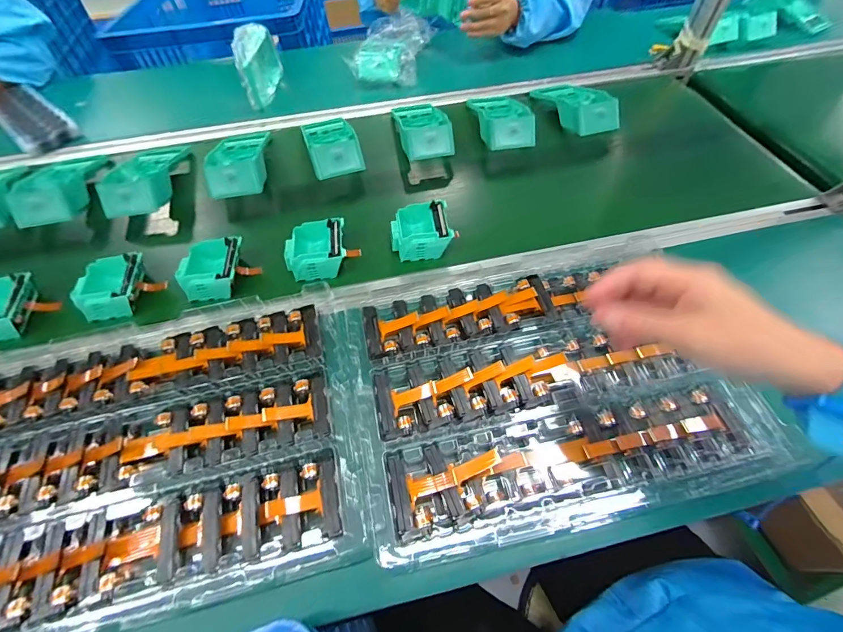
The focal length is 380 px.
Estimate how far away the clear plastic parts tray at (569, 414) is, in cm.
38.9
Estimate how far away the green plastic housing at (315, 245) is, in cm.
50.8
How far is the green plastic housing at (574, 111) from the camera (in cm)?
70.4
